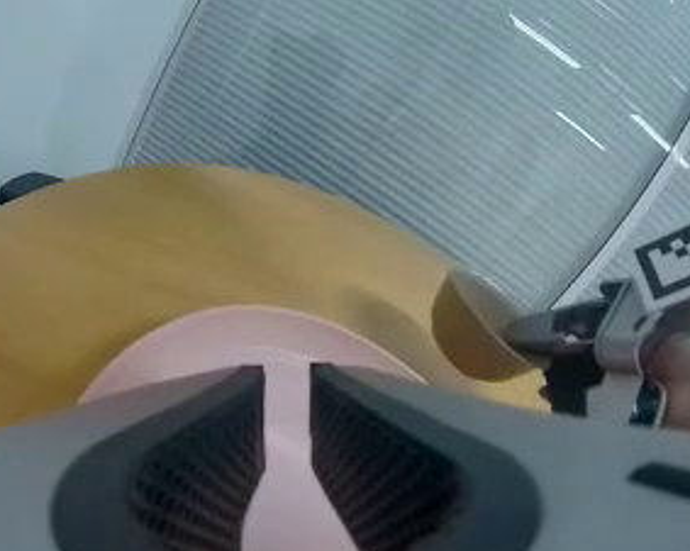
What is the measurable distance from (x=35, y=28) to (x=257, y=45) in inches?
18.55

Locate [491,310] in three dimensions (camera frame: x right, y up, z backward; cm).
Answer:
(13.4, -3.5, -34.0)

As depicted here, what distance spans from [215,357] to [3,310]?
0.357 ft

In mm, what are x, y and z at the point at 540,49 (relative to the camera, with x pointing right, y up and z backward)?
(399, 413, -598)

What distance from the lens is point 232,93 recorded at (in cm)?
70.8

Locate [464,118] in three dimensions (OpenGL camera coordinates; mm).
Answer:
(244, 299, -671)

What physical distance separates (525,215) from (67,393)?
791 mm

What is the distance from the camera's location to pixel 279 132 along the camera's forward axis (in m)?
0.731

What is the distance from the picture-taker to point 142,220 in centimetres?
25.1

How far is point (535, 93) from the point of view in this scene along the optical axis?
2.079 ft

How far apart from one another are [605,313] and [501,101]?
1.780 ft

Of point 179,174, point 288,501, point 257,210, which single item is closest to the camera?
point 288,501

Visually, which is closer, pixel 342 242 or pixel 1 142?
pixel 342 242

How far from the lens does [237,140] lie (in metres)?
0.749

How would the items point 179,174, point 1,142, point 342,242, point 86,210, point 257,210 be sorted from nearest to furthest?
point 86,210
point 179,174
point 257,210
point 342,242
point 1,142

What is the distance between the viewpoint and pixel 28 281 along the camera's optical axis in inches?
6.00

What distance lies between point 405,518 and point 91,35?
0.887 meters

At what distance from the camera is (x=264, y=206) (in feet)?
1.348

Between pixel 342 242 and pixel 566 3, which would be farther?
pixel 566 3

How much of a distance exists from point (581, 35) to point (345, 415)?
82.9 cm

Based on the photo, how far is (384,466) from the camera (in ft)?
0.292

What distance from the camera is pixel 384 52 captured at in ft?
2.097

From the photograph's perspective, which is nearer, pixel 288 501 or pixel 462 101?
pixel 288 501
